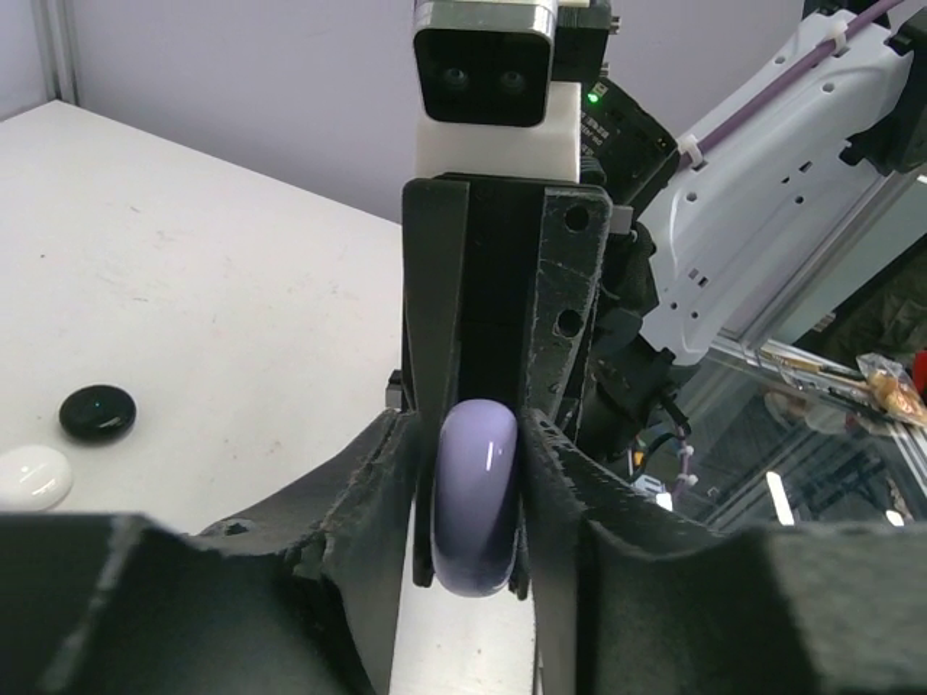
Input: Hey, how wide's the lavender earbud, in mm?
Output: 19
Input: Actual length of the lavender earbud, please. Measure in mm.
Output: 45
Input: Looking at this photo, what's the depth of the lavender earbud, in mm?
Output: 125
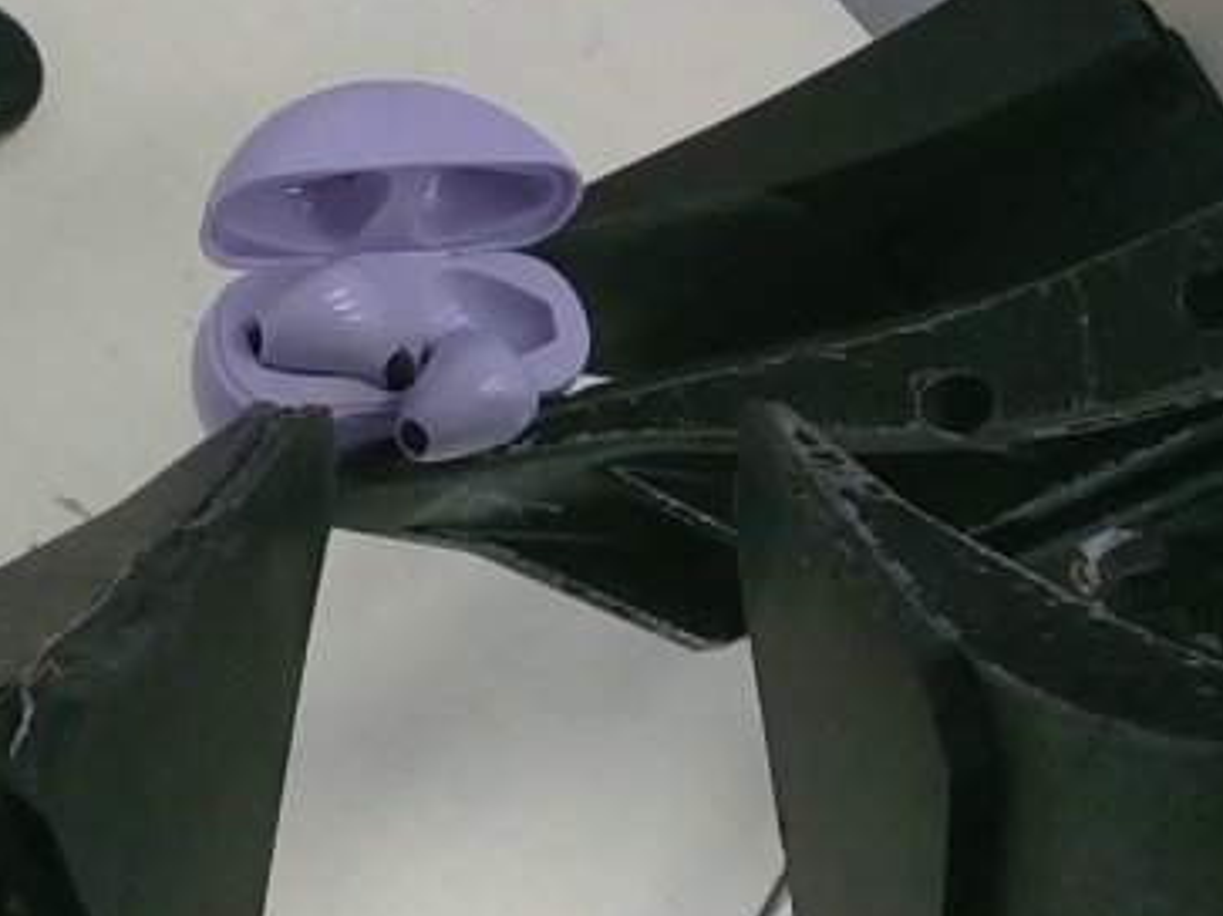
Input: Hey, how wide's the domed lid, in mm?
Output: 21
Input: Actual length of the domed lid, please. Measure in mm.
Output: 41
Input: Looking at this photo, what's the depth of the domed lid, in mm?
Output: 147
